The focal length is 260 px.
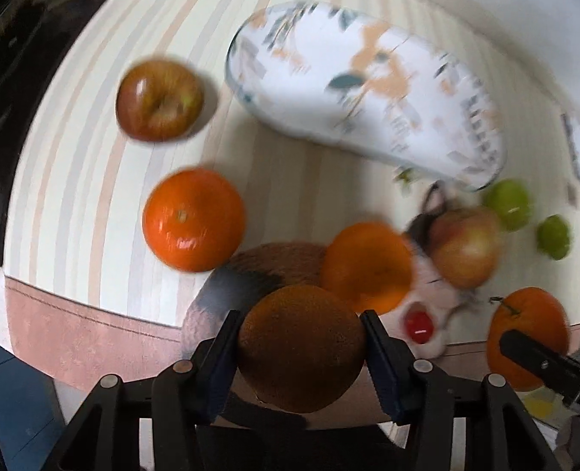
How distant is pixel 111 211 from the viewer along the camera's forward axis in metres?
0.171

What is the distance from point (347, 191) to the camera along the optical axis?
19.9 centimetres

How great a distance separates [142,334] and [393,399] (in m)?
0.181

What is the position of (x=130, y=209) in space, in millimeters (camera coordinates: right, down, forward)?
(-122, -21, 174)

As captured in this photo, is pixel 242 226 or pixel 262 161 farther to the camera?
pixel 262 161

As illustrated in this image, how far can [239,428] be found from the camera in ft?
0.565

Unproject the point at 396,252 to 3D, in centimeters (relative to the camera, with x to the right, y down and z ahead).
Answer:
(6.5, 1.0, 15.2)

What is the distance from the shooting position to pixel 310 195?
0.194 meters

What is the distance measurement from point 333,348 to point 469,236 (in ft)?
0.455

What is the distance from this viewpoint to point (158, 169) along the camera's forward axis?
0.587 feet

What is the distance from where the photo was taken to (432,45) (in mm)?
234

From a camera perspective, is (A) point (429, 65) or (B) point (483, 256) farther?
(A) point (429, 65)

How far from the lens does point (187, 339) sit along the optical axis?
17.3 centimetres

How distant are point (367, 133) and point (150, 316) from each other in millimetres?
221

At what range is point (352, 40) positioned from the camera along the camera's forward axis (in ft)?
0.653

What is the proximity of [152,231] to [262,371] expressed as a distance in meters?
0.097

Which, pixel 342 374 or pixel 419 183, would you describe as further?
pixel 419 183
